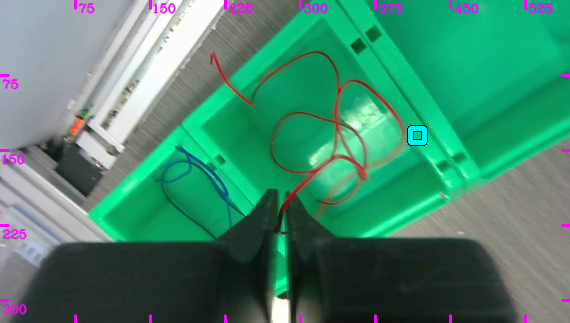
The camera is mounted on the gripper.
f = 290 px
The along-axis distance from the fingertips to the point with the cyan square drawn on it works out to 4.1cm.
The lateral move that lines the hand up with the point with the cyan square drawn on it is 8.1cm right.
